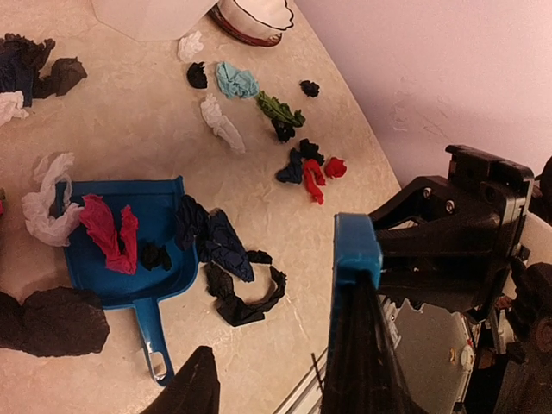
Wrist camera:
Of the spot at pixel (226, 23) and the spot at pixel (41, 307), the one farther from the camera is the spot at pixel (226, 23).
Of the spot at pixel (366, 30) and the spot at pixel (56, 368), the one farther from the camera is the spot at pixel (366, 30).
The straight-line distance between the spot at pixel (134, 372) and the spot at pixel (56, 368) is 68 mm.
